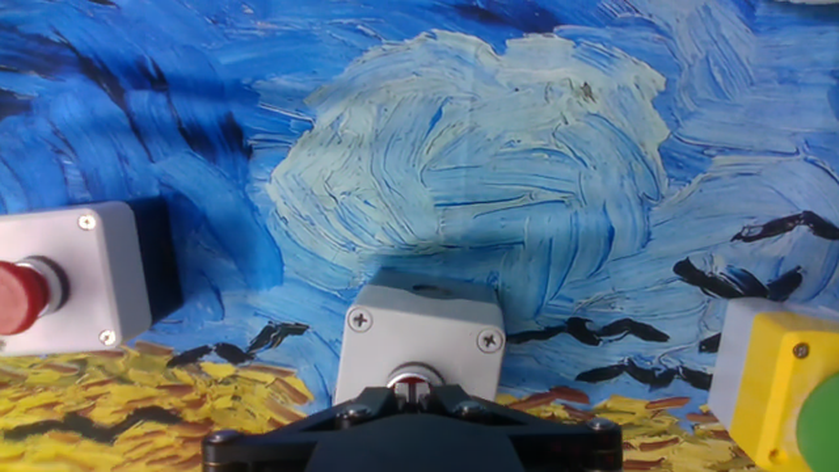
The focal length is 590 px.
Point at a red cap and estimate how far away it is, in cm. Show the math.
Position in the image: (24, 293)
Endpoints: (24, 268), (24, 329)
Size in the image = 329 − 268 = 61 px
True size ≈ 2.8 cm
Depth = focal length × true size ÷ size in the image = 590 × 2.8 ÷ 61 = 27.1 cm
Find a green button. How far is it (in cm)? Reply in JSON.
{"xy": [819, 411], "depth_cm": 26.0}
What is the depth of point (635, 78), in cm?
32.3
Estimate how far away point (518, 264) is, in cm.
34.2
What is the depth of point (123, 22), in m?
0.34
